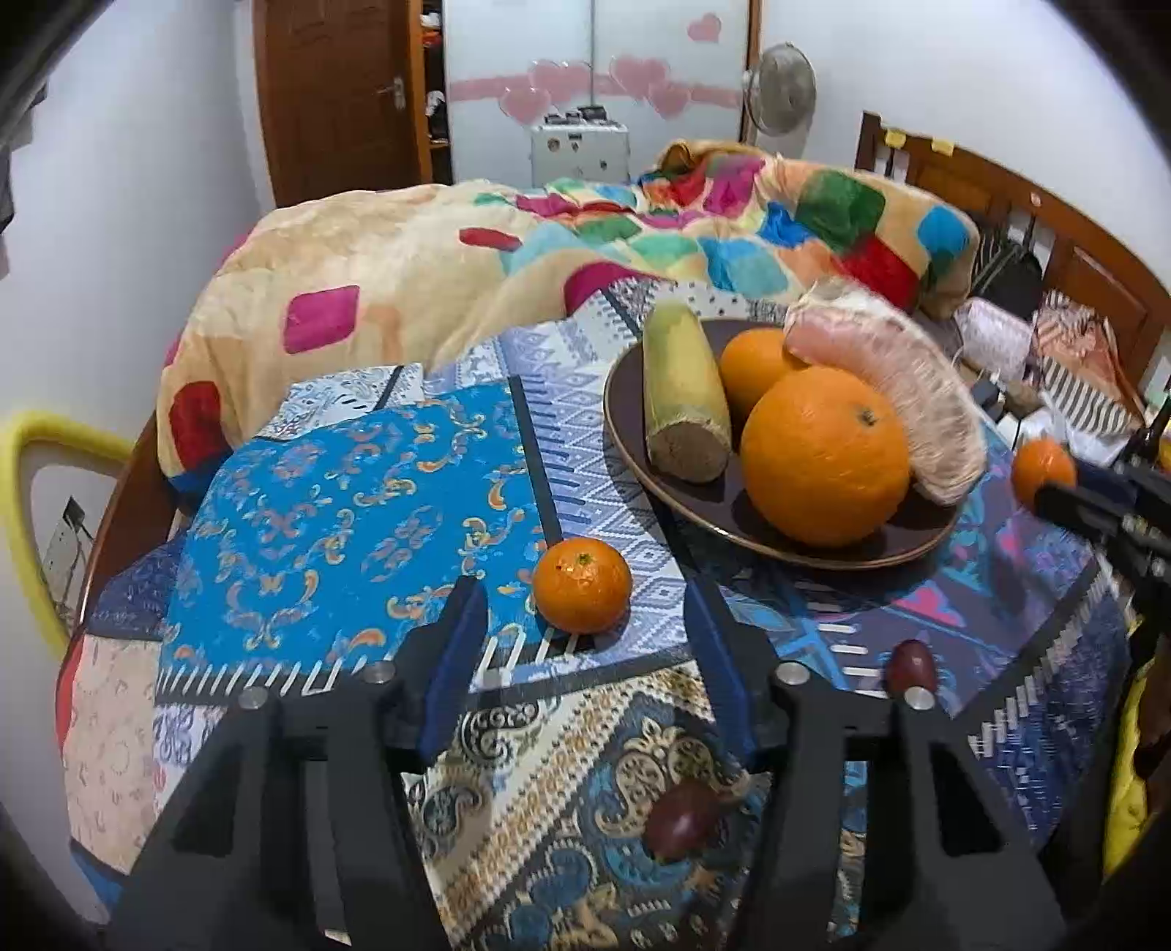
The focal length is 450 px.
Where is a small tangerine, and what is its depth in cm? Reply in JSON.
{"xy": [582, 584], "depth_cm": 13.7}
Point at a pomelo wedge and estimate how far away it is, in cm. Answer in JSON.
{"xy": [908, 381], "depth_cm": 14.9}
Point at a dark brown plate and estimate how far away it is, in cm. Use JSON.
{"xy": [659, 480], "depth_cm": 17.6}
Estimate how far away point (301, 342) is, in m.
0.389
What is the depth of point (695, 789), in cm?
10.1
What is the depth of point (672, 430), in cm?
16.6
